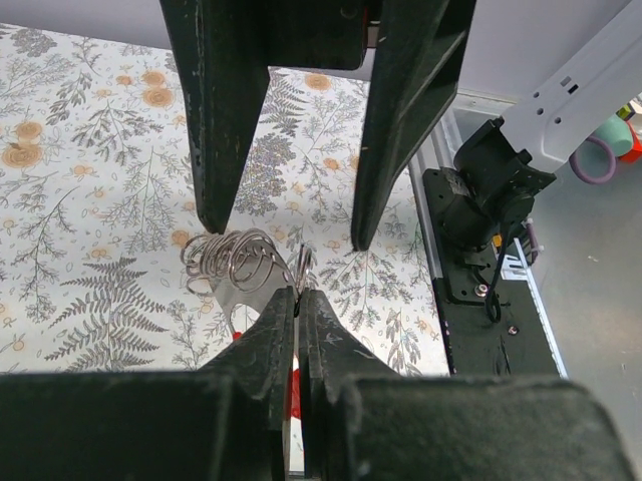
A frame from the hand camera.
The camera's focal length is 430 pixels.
<question>Of point column 279, row 160 and point column 34, row 365, which sits deeper in the scene?</question>
<answer>point column 279, row 160</answer>
<question>How much larger is the depth of point column 34, row 152 than that of point column 65, row 342?</question>
<answer>10.8 cm</answer>
<question>camera to point column 621, row 60 distance pls</question>
<answer>34.6 cm</answer>
